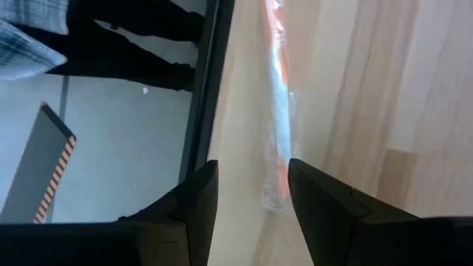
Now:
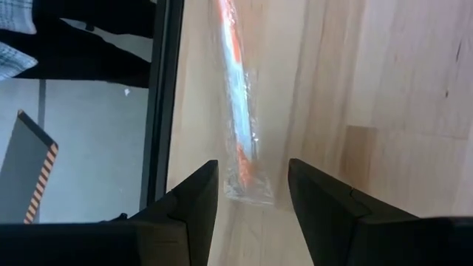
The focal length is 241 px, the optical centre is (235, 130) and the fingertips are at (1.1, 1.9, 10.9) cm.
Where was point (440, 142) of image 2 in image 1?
out of view
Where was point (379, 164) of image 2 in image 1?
[417, 188]
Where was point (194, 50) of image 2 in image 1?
[239, 64]
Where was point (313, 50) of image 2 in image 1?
[358, 74]
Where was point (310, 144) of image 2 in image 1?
[349, 165]
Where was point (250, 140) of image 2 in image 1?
[290, 156]
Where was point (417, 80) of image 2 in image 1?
[462, 110]
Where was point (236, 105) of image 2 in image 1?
[279, 122]
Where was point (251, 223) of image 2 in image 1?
[285, 232]
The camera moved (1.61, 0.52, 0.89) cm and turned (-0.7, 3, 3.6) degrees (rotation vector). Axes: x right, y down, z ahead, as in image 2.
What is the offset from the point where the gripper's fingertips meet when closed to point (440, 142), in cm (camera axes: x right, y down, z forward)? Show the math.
Same point in image 1: out of view, so can't triangulate
Depth by eye ≈ 9.5 cm
Right of the camera = (x − centre x) × depth / focal length = (440 − 235) × 9.5 / 241 = 8.1 cm
Down from the camera = (y − centre y) × depth / focal length = (142 − 130) × 9.5 / 241 = 0.5 cm
Offset = (right, down, depth) − fingertips = (8.1, 0.5, 9.5) − (1.1, 1.9, 10.9) = (7.0, -1.4, -1.4) cm
Between the fingers? no
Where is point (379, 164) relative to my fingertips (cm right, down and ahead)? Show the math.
Same point in image 1: (417, 188)
Lens distortion: small
Without the rotation = (417, 188) rotated by (0.7, -3, -3.6) degrees = (401, 172)
Disparity in x = 401 − 379 = 22 px
Pixels from centre = 401 − 235 = 166 px
Depth = (focal length × move right − pixels from centre × move ahead) / disparity = (241 × 1.61 − 166 × 0.89) / 22 = (388.01 − 147.74) / 22 = 240.27 / 22 = 10.9 cm
Right of the camera = (x − centre x) × depth / focal length = (379 − 235) × 10.9 / 241 = 6.5 cm
Down from the camera = (y − centre y) × depth / focal length = (164 − 130) × 10.9 / 241 = 1.5 cm
Offset = (right, down, depth) − fingertips = (6.5, 1.5, 10.9) − (1.1, 1.9, 10.9) = (5.4, -0.4, 0.0) cm
Between the fingers? no
